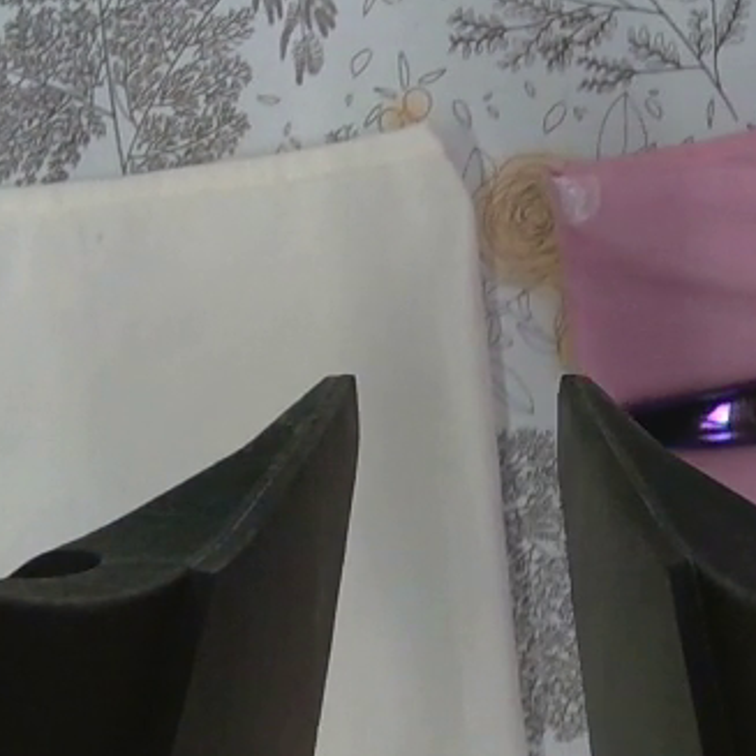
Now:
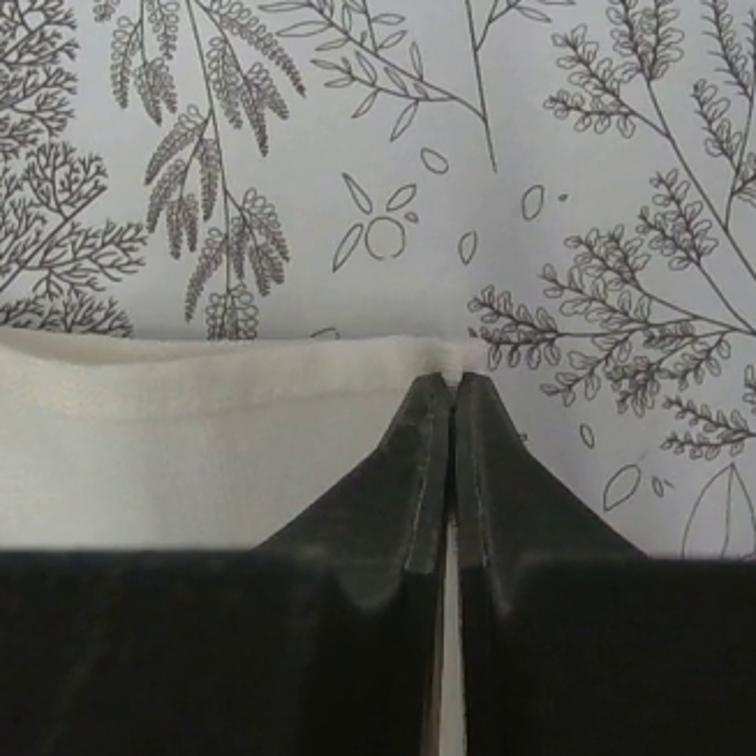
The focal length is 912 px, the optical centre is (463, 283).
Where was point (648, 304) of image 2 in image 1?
[560, 1]
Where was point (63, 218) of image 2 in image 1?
[205, 12]
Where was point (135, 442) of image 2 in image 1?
[259, 129]
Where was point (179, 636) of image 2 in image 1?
on the gripper
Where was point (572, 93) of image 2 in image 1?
out of view
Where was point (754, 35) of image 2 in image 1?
out of view
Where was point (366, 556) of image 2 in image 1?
on the gripper
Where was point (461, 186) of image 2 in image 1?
out of view
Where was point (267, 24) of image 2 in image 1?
out of view
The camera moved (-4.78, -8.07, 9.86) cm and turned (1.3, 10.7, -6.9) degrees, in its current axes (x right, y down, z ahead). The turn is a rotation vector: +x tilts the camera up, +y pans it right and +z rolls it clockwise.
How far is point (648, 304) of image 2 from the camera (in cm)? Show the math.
In image 1: (560, 1)
Lens distortion: small
Without the rotation = (560, 1) rotated by (-1.3, -10.7, 6.9) degrees = (421, 28)
Disparity in y = 28 - 304 = -276 px
Pixels from centre = 28 - 283 = -255 px
Depth = (focal length · move down - pixels from centre · move ahead) / disparity = (912 · (-8.07) - (-255) · 9.86) / (-276) = (-7359.84 - (-2514.3)) / (-276) = -4845.54 / (-276) = 17.6 cm
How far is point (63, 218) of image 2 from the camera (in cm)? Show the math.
In image 1: (205, 12)
Lens distortion: small
Without the rotation = (205, 12) rotated by (-1.3, -10.7, 6.9) degrees = (48, -25)
Disparity in y = -25 - 218 = -243 px
Pixels from centre = -25 - 283 = -308 px
Depth = (focal length · move down - pixels from centre · move ahead) / disparity = (912 · (-8.07) - (-308) · 9.86) / (-243) = (-7359.84 - (-3036.88)) / (-243) = -4322.96 / (-243) = 17.8 cm
